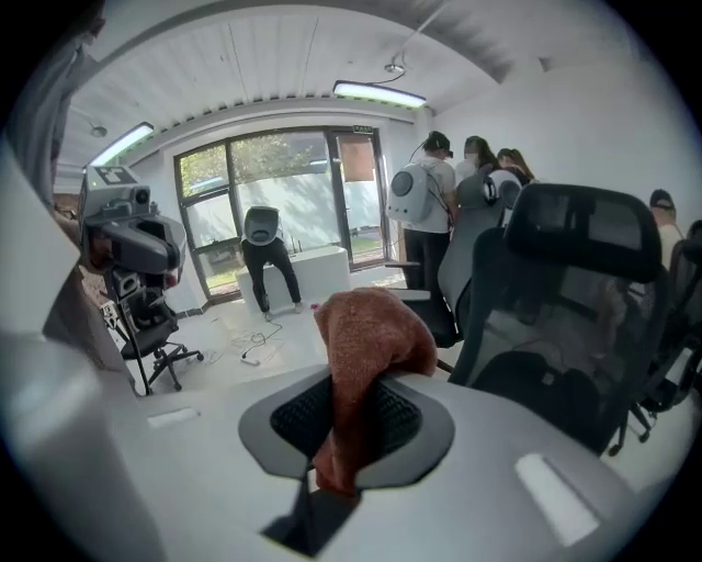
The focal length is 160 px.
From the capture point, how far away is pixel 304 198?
2471 millimetres

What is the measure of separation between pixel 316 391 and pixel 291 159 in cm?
308.8

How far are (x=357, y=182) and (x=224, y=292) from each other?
2980 millimetres

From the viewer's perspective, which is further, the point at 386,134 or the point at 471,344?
the point at 386,134

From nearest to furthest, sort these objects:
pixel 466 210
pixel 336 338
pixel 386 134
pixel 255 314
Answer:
pixel 336 338, pixel 466 210, pixel 255 314, pixel 386 134

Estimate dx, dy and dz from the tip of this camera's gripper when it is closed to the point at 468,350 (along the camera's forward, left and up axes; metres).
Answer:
(0.233, -0.291, -0.115)

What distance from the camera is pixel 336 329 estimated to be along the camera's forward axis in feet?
0.314

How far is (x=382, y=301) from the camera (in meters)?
0.101

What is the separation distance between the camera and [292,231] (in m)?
2.539

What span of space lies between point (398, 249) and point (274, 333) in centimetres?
250.1

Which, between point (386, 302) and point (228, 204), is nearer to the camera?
point (386, 302)

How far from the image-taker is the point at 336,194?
8.606 feet

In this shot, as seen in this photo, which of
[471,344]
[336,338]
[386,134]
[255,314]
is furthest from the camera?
[386,134]

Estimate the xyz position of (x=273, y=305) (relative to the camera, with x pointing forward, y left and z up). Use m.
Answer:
(1.918, 0.975, -0.293)

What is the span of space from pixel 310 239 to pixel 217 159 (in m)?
2.056

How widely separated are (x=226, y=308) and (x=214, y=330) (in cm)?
59.5

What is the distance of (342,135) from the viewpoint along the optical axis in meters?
2.319

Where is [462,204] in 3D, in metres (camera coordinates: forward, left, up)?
(0.750, -0.590, 0.416)

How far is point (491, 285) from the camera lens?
0.335 metres

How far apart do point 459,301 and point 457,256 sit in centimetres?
25.5

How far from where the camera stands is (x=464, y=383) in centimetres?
31.7

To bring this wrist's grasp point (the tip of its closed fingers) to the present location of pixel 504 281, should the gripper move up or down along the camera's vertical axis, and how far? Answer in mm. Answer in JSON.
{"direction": "up", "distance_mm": 54}

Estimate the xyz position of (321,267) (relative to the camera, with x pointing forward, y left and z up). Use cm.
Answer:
(208.4, 39.3, 18.7)

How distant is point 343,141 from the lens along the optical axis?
2359 millimetres

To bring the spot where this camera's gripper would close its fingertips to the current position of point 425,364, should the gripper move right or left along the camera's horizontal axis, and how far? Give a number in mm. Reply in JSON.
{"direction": "right", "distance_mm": 58}

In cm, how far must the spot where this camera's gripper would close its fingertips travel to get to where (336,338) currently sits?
2.4

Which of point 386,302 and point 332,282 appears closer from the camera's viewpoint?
point 386,302
